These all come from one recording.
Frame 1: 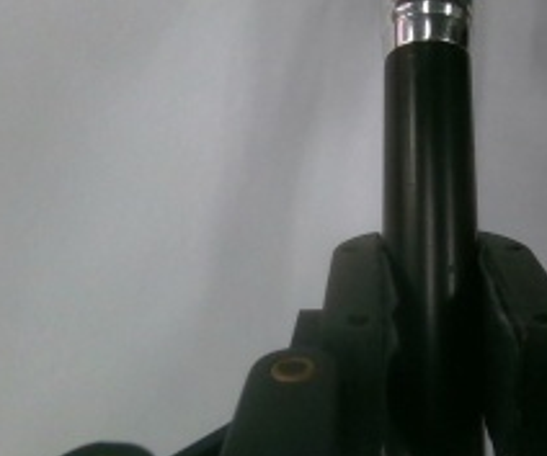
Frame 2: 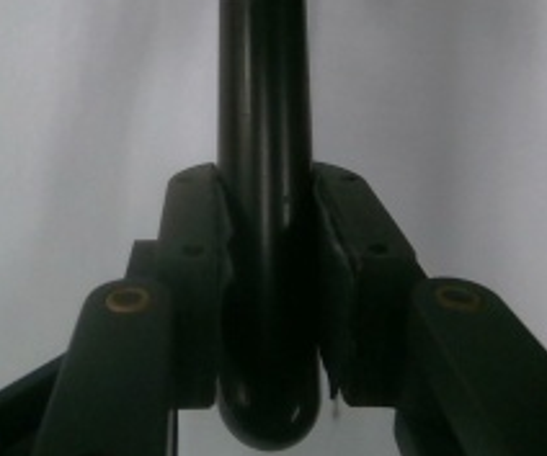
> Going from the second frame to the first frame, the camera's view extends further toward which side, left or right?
Left.
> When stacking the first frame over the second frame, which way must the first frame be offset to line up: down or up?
Up.
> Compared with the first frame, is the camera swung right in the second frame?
Yes.
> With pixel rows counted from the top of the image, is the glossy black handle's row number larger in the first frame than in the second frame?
Yes.
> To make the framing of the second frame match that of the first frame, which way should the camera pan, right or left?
Left.
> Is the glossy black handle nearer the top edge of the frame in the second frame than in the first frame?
Yes.
